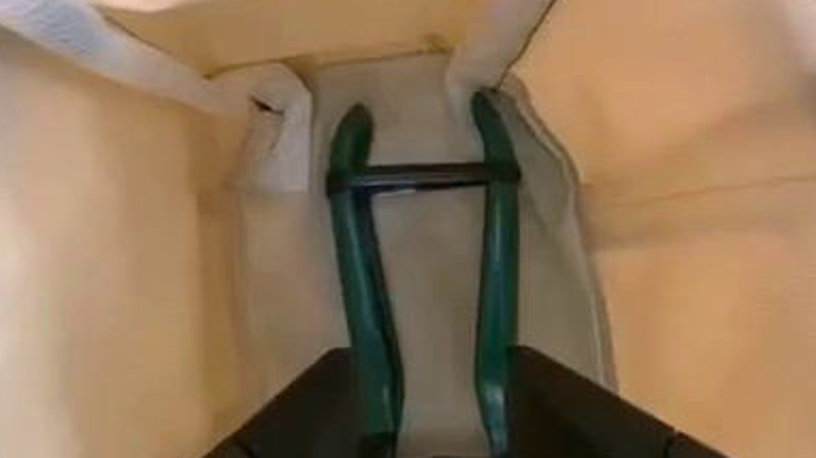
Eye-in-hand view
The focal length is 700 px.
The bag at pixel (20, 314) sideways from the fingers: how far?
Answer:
left by 2.5 inches
